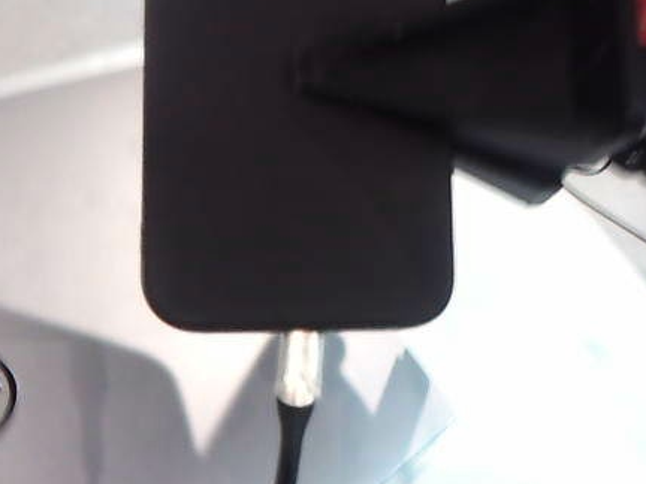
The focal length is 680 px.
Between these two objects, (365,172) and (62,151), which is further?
(62,151)

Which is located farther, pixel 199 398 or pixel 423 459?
pixel 423 459

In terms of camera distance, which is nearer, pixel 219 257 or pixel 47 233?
pixel 219 257

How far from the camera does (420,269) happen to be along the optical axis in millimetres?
170

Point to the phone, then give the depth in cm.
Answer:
[296, 141], 17.0 cm

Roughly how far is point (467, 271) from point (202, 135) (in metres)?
0.24

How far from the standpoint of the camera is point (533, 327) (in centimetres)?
36.6

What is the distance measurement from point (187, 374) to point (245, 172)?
0.12 meters

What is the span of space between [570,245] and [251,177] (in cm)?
30.0

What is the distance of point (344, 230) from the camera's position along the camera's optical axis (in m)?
0.17

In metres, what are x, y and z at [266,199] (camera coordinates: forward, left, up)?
(0.168, 0.014, 0.010)

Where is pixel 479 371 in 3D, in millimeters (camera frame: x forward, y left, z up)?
(337, -79, -66)

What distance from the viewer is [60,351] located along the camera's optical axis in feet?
0.84

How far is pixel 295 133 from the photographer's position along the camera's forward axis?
0.17 metres

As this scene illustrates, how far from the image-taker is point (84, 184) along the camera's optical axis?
0.30 meters

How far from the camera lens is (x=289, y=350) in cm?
17.4

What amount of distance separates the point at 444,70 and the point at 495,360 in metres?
0.22

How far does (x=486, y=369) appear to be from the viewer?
0.34 meters
